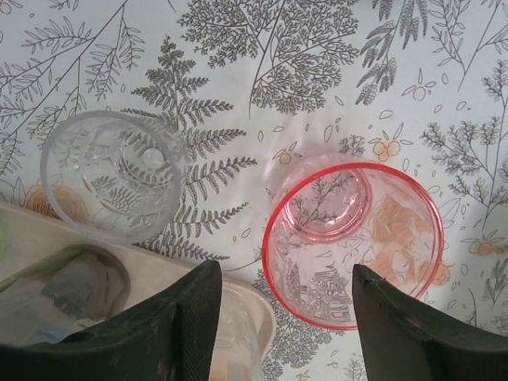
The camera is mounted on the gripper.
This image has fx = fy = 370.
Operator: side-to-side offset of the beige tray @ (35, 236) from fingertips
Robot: left by 6.7 inches
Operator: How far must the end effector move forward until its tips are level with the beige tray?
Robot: 2.6 inches
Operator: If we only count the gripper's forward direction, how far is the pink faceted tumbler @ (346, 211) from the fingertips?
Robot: 3.5 inches
